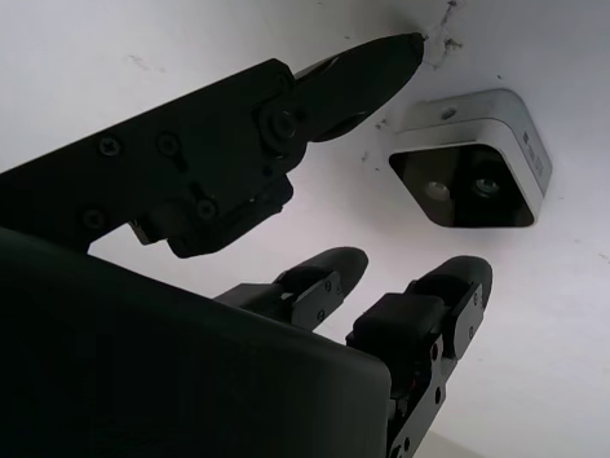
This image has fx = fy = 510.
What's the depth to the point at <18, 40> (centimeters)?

I'd estimate 27.4 centimeters.

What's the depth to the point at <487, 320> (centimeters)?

I'd estimate 28.1 centimeters.

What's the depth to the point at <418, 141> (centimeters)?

I'd estimate 15.8 centimeters.

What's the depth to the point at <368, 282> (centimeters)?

I'd estimate 31.5 centimeters.

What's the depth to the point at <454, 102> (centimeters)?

I'd estimate 15.8 centimeters.

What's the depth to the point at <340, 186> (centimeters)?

I'd estimate 23.9 centimeters.

